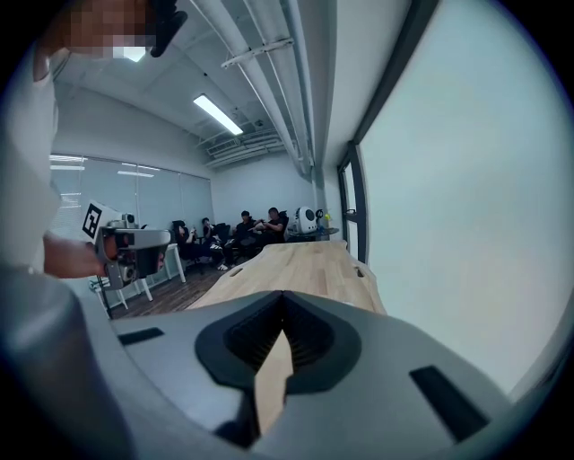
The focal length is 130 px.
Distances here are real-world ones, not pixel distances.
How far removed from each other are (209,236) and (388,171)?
375.7cm

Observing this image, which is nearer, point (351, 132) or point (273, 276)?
point (273, 276)

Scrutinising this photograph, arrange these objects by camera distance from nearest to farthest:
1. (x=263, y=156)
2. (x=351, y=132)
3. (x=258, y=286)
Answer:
(x=258, y=286) < (x=351, y=132) < (x=263, y=156)

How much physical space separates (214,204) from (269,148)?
7.978 feet

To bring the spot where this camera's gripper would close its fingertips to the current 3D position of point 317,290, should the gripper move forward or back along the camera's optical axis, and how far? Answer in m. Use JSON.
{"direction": "forward", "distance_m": 0.397}

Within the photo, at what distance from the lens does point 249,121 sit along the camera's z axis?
2607 mm

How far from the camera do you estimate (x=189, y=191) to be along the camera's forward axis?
309.7 centimetres

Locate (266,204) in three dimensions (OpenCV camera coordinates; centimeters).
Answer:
(-51.2, -57.4, 374.2)

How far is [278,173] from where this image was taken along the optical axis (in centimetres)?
366.1

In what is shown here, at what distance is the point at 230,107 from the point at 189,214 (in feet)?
8.978

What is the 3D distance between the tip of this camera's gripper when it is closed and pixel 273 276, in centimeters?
62.2

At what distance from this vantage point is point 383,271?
103.5 cm

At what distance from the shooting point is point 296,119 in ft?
3.899

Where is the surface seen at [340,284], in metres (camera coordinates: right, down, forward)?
(0.237, 0.255, 0.520)

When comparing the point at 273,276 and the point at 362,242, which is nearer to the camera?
the point at 273,276

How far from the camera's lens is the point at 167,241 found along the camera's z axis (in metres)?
0.182

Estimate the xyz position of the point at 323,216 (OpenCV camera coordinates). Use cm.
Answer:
(85.8, -17.1, 291.6)

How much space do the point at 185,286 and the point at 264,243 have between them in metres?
1.770

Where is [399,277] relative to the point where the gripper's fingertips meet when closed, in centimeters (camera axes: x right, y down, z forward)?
(84.6, 33.1, 65.9)

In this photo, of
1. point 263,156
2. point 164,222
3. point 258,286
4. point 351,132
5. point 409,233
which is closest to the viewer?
point 258,286

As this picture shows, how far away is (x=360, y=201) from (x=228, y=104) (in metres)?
3.091

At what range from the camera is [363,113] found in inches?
32.18

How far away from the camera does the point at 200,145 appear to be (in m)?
3.337

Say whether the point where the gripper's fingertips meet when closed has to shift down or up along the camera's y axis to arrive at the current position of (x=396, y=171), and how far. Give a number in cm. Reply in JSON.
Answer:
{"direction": "up", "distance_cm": 41.2}

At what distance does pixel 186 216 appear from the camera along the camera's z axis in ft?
9.785

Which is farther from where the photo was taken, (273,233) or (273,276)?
(273,233)

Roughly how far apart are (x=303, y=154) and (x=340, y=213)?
4.101 feet
